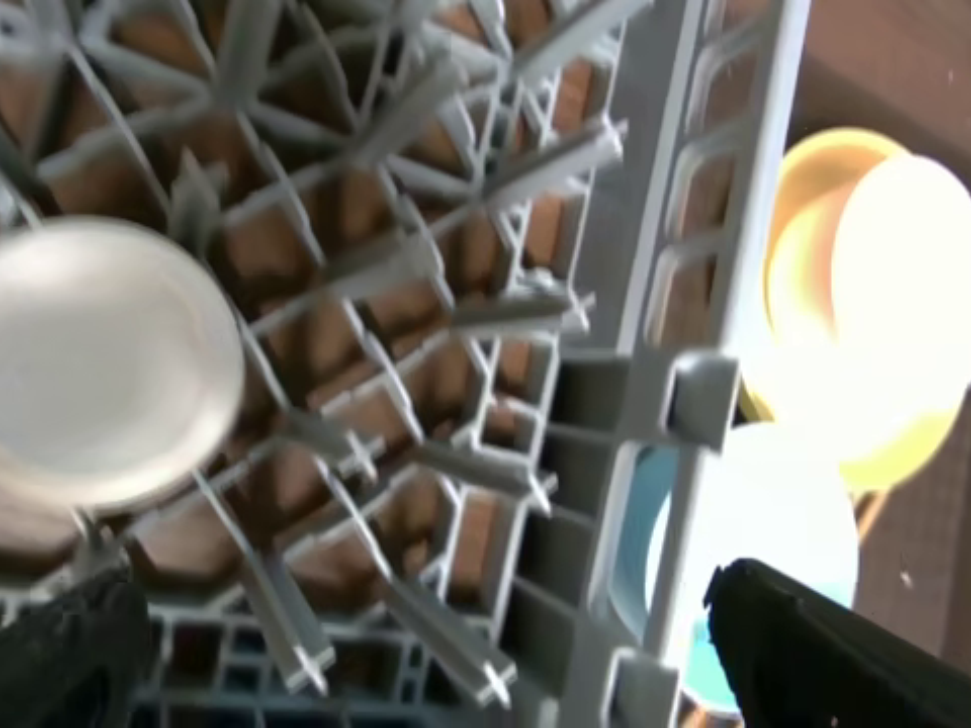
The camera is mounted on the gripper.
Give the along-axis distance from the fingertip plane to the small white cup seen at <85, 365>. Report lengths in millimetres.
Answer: about 48 mm
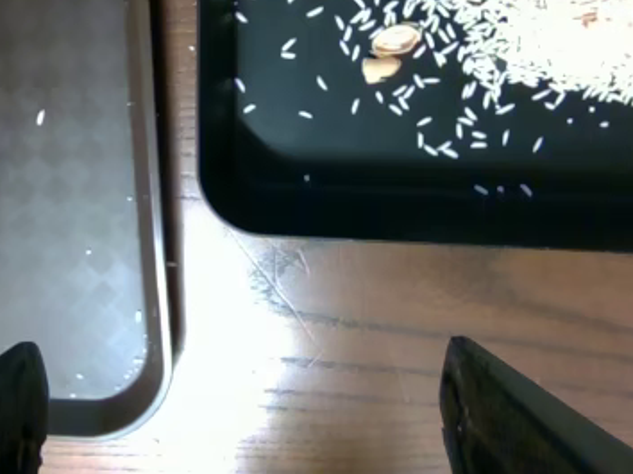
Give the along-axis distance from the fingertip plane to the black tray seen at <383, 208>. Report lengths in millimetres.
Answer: about 152 mm
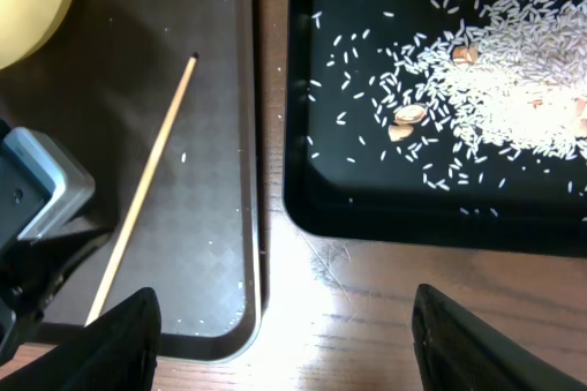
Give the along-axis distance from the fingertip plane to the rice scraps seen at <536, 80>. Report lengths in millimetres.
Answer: about 157 mm
